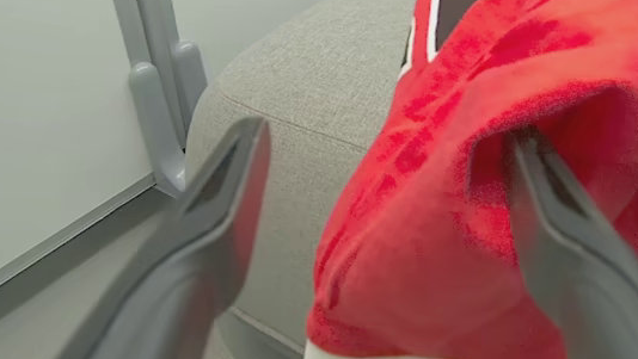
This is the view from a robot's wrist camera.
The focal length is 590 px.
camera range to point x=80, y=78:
66 cm.
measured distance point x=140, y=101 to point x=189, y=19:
12 cm.
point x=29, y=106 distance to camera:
62 cm.
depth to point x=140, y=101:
72 cm.
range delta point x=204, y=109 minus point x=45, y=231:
-23 cm.
